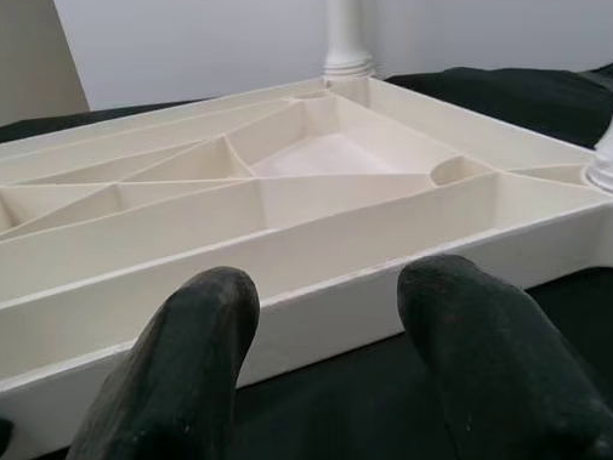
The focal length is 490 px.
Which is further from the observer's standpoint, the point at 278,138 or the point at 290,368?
the point at 278,138

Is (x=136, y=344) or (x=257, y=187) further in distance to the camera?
(x=257, y=187)

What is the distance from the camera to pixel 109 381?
66 mm

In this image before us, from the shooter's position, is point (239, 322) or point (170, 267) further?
point (170, 267)

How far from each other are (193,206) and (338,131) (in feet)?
0.636

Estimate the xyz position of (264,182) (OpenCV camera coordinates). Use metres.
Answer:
(-0.021, -0.024, 0.246)

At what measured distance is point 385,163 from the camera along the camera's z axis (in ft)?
1.094

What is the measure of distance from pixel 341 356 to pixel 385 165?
186mm

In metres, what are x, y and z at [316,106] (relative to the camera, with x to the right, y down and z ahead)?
(0.007, -0.098, 0.390)

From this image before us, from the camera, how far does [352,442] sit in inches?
5.50

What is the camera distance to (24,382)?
14.1 cm

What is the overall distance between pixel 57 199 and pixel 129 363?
9.11 inches

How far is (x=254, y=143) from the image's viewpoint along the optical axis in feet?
1.154

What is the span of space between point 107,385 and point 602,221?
187 millimetres

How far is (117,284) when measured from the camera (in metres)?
0.176

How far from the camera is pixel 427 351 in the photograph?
0.088 metres

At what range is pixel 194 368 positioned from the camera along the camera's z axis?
62 millimetres

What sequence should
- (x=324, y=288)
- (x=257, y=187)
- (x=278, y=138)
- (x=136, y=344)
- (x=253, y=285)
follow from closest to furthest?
(x=136, y=344) < (x=253, y=285) < (x=324, y=288) < (x=257, y=187) < (x=278, y=138)

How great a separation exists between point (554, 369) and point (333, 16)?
0.508m

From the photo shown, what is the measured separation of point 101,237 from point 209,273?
146 mm

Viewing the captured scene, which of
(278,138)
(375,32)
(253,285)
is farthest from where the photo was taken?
(375,32)

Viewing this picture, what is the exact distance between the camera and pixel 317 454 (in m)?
0.137

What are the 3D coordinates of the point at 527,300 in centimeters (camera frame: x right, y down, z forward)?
(3.4, 1.1, 7.7)
